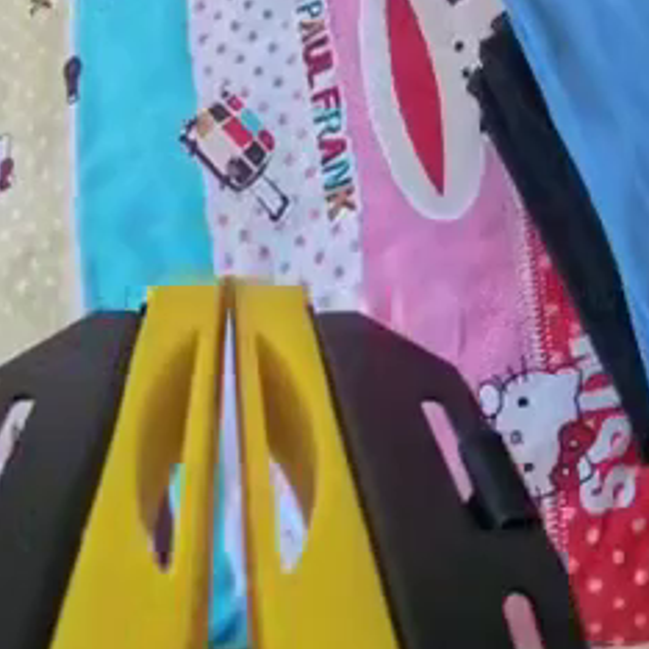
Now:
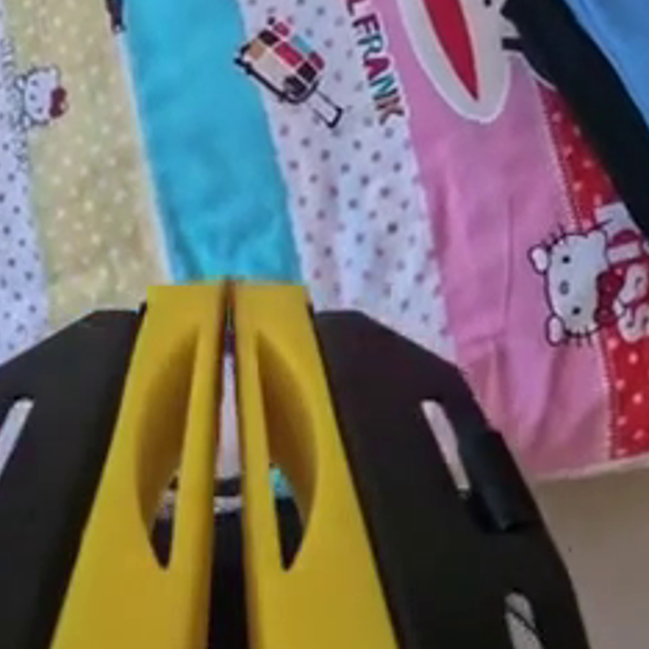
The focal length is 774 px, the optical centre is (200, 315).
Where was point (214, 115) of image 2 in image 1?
[153, 198]
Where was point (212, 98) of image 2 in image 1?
[152, 179]
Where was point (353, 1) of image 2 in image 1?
[315, 71]
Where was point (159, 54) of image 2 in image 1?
[107, 127]
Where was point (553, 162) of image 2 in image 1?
[525, 275]
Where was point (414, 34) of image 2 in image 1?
[377, 112]
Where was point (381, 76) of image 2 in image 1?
[335, 161]
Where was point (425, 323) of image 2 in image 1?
hidden
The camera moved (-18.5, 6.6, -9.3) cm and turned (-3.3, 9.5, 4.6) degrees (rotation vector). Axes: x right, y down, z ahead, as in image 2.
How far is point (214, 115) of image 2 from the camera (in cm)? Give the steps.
In image 1: (153, 198)
Lens distortion: small
With the camera's turn undone = (153, 198) rotated by (3.3, -9.5, -4.6) degrees = (9, 158)
Shift in x = 9 − 214 = -205 px
Pixels from centre = 9 − 200 = -191 px
Depth = (focal length × move right − pixels from centre × move ahead) / shift = (774 × (-18.5) − (-191) × (-9.3)) / (-205) = (-14319 − 1776.3) / (-205) = -16095.3 / (-205) = 78.5 cm
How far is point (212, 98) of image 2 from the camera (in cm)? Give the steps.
In image 1: (152, 179)
Lens distortion: small
With the camera's turn undone = (152, 179) rotated by (3.3, -9.5, -4.6) degrees = (6, 138)
Shift in x = 6 − 212 = -206 px
Pixels from centre = 6 − 200 = -194 px
Depth = (focal length × move right − pixels from centre × move ahead) / shift = (774 × (-18.5) − (-194) × (-9.3)) / (-206) = (-14319 − 1804.2) / (-206) = -16123.2 / (-206) = 78.3 cm
